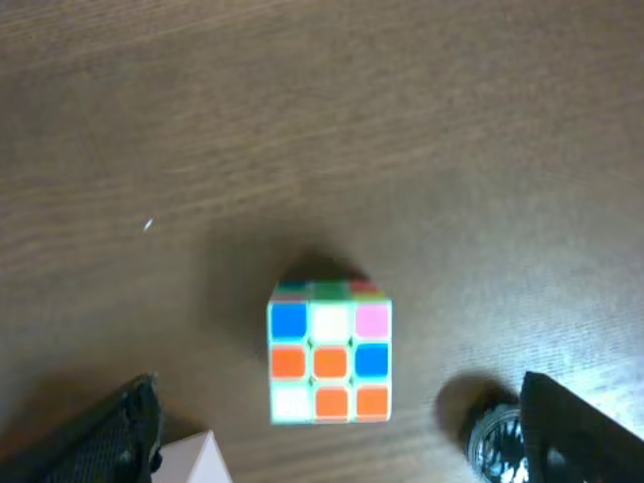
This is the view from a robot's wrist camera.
Along the camera's viewing axis, the multicoloured puzzle cube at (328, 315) is 0.196 m out.
